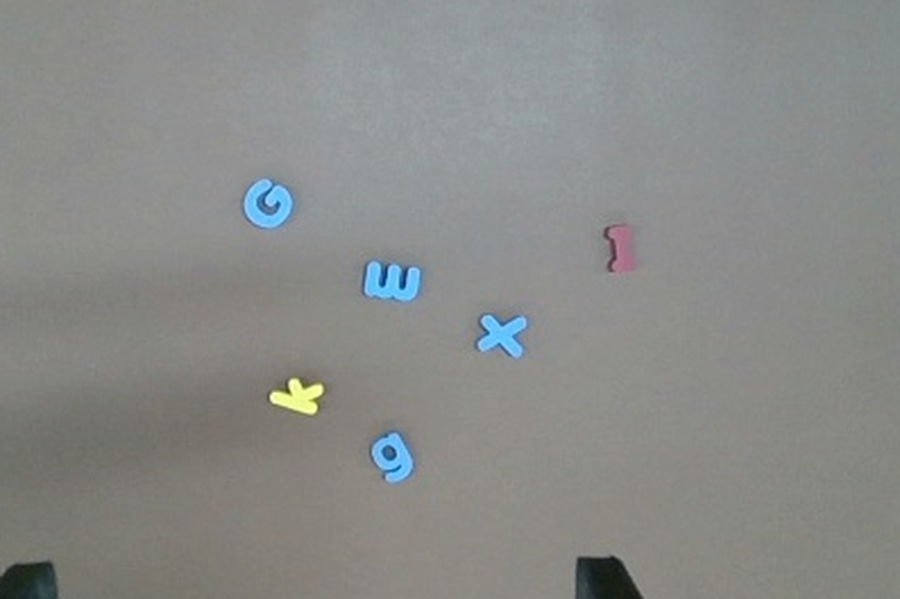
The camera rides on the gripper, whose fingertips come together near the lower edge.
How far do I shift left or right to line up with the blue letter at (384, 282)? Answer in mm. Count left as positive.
-20
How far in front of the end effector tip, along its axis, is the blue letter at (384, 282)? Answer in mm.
439
